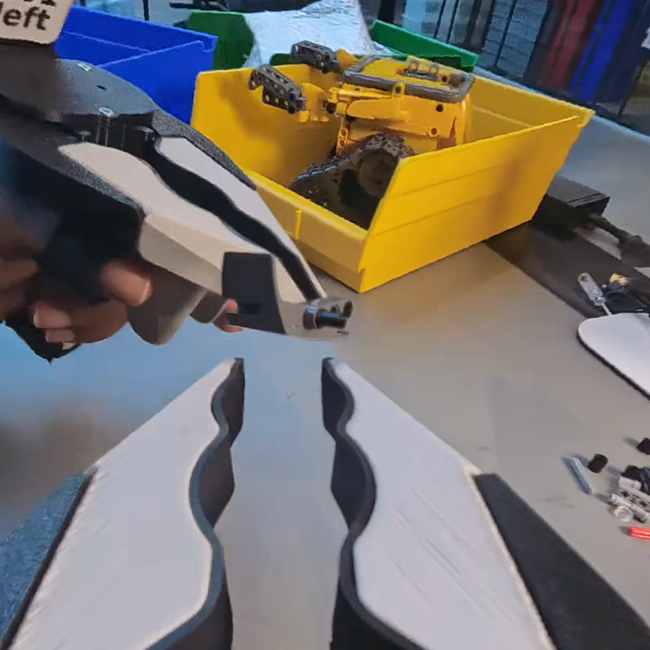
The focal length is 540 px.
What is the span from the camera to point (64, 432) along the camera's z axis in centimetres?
26.3

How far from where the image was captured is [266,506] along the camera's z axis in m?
0.244

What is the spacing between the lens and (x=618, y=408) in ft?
1.153

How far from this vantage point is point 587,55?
468.2 cm

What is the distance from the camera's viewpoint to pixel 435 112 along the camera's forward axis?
1.498 feet

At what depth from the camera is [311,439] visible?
0.286m

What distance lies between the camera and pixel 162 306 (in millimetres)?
205

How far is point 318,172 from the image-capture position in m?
0.464

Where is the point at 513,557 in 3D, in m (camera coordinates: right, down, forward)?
(0.027, 0.035, 0.076)

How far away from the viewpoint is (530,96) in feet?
1.879
